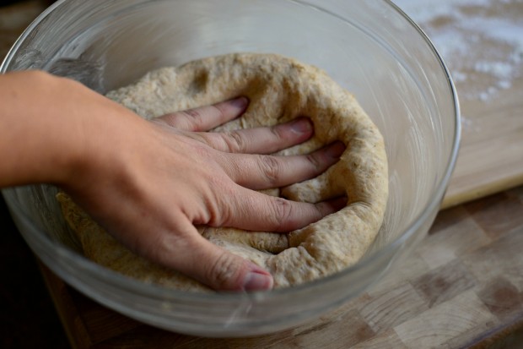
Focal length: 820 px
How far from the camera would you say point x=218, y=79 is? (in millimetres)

510 mm

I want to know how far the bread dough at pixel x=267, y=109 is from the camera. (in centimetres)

50.5 cm

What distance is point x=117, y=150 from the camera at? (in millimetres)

380 mm

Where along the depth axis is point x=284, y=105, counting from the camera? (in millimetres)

509 mm

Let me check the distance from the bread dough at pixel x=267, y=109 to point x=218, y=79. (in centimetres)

3.6 cm

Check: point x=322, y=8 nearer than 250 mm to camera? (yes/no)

No

